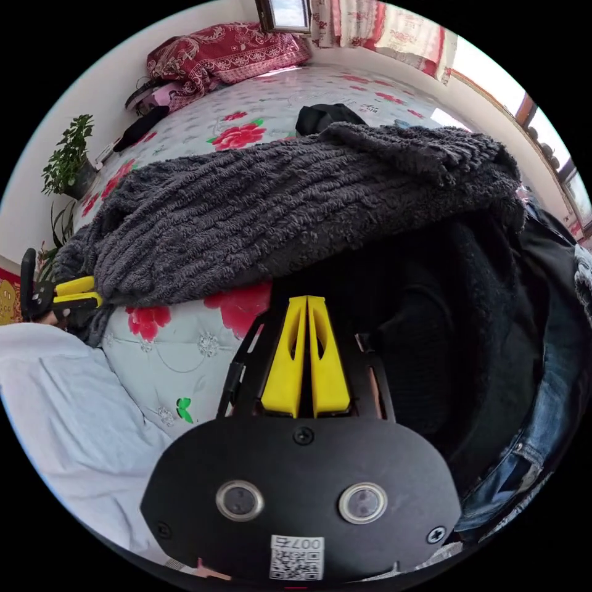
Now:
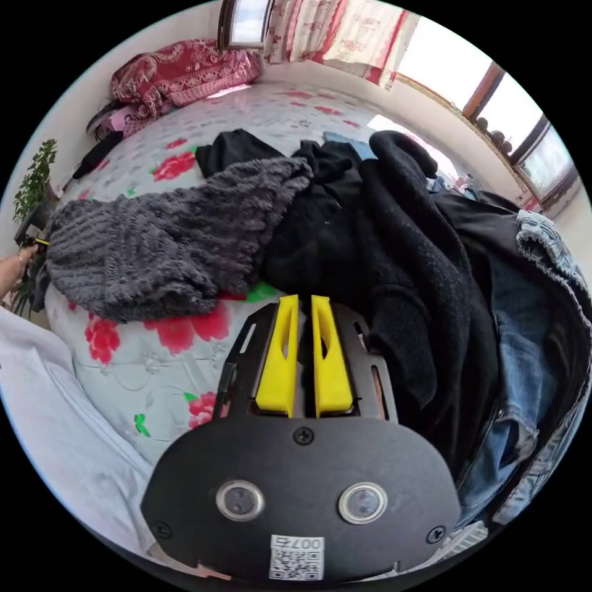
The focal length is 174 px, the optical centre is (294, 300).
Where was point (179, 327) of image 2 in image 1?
[248, 307]
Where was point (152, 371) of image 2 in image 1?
[208, 353]
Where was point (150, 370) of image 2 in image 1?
[206, 352]
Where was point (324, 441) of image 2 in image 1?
on the gripper
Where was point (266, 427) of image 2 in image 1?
on the gripper
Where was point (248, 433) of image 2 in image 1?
on the gripper
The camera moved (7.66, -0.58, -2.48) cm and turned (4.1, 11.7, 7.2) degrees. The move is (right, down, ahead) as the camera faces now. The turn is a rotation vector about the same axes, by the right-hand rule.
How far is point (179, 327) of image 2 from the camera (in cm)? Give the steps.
Match in image 1: (248, 307)
Lens distortion: too large to triangulate
Depth ≈ 24.0 cm
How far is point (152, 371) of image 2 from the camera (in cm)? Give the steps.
Match in image 1: (208, 353)
Lens distortion: too large to triangulate
Depth ≈ 21.2 cm
